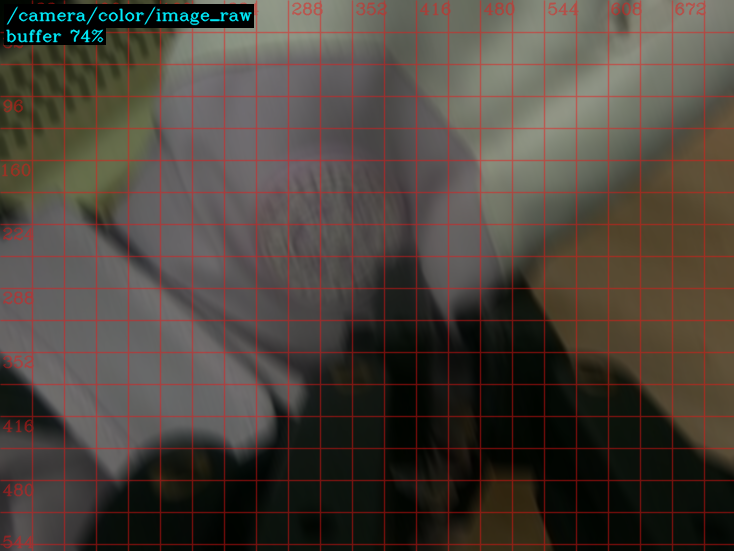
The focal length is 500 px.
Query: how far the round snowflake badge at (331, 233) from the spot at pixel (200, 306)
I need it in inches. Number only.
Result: 1.1
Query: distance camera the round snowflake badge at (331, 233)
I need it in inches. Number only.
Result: 3.3
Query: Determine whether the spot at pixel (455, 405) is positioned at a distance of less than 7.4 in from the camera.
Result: Yep.
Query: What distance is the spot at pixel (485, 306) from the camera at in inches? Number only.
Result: 3.4
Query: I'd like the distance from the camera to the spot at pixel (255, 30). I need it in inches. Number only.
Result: 2.9
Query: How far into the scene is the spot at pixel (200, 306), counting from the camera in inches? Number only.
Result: 3.5
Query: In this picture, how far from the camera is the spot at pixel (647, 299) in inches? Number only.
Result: 9.4
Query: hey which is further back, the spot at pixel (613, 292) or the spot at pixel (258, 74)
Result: spot at pixel (613, 292)
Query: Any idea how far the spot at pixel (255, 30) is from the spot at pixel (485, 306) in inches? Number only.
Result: 2.3
